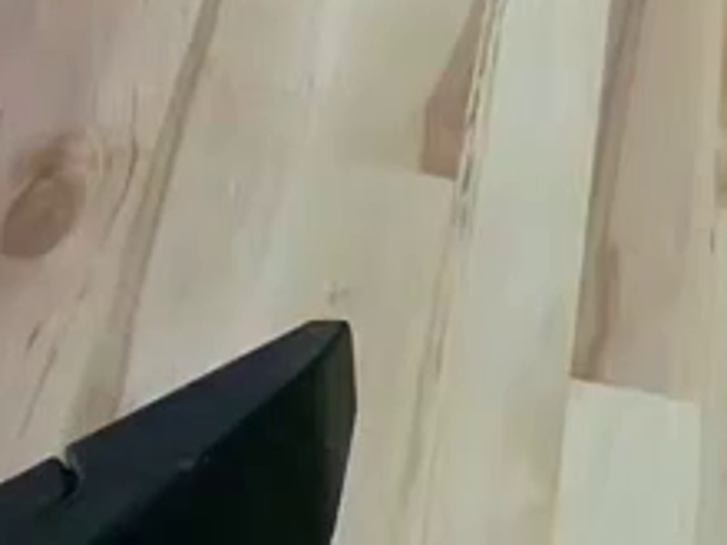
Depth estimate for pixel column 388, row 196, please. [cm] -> 34.4
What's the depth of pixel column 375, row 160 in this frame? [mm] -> 347
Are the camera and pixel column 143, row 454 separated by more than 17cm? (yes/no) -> no
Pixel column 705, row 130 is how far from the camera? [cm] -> 36.7
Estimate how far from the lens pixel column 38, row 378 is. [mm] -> 313
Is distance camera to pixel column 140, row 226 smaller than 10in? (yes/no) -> no
